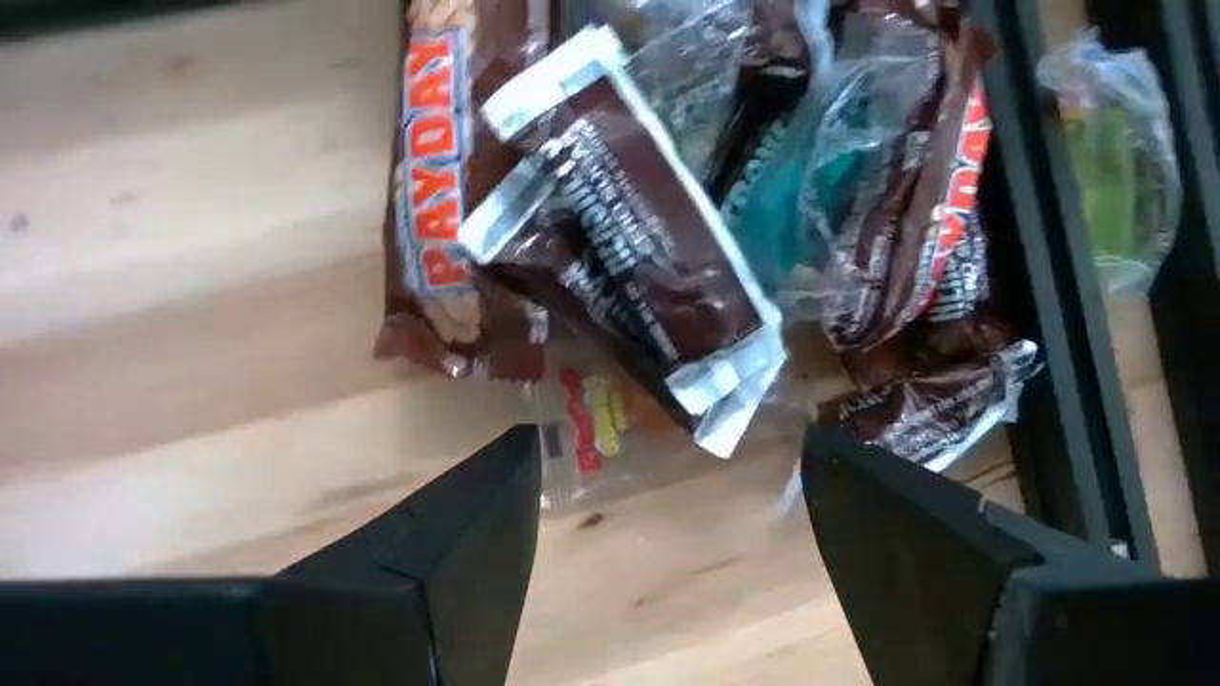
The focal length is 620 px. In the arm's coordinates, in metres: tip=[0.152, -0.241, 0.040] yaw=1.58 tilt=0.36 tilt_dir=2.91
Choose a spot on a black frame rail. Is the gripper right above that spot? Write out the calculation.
Black frame rail: pixel (1188, 282)
Spot straight below the gripper: (650, 418)
Offset right in the picture ≈ 0.157 m
Offset up in the picture ≈ 0.037 m
Picture right, in the arm's axes = (cos(yaw), sin(yaw)) = (cos(1.58), sin(1.58)) = (-0.009, 1.000)
Picture up, in the arm's axes = (-sin(yaw), cos(yaw)) = (-1.000, -0.009)
Move = offset right × picture right + offset up × picture up = 0.157 × (-0.009, 1.000) + 0.037 × (-1.000, -0.009) = (-0.038, 0.157) m
Target = tip + move = (0.152, -0.241) + (-0.038, 0.157) = (0.114, -0.084) m
Length of the move = √((-0.038)² + 0.157²) = 0.162 m
Lined up (within 0.02 m)? 0.162 ≥ 0.02, so no
